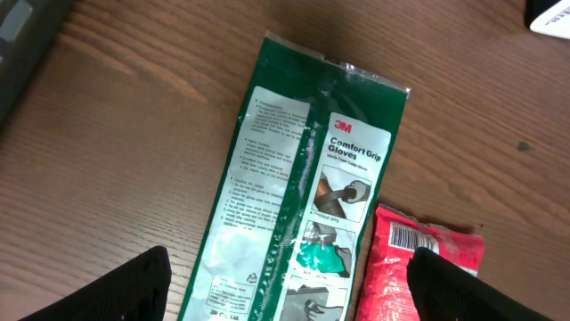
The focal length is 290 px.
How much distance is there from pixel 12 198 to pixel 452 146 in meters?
0.381

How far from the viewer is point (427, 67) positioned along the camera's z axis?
285mm

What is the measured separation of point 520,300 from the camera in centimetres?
29.2

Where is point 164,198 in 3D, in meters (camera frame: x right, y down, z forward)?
(-0.100, 0.030, 0.234)

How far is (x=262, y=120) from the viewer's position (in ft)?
0.788

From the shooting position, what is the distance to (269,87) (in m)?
0.242

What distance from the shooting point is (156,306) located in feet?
0.286

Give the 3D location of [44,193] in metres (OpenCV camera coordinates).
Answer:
(-0.186, 0.024, 0.219)

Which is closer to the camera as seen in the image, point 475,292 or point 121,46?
point 475,292

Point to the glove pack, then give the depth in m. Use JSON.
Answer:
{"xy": [295, 196], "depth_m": 0.239}

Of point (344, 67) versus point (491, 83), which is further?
point (491, 83)

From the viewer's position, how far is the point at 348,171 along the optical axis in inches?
9.79

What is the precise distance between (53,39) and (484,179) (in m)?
0.407

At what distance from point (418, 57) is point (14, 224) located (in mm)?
372

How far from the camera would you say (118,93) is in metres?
0.232

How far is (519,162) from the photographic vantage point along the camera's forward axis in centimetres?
30.0

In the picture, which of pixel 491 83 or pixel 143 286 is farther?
pixel 491 83

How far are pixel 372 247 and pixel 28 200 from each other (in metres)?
0.278
